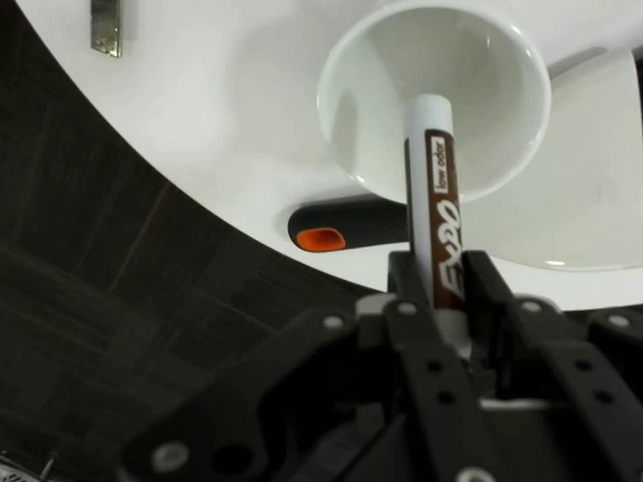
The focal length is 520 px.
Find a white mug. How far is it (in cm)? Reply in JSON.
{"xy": [434, 45], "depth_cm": 26.4}
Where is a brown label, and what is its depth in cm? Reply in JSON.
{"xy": [446, 249], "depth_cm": 16.2}
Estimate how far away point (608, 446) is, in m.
0.07
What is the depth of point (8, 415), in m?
2.60
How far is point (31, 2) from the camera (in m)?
0.31
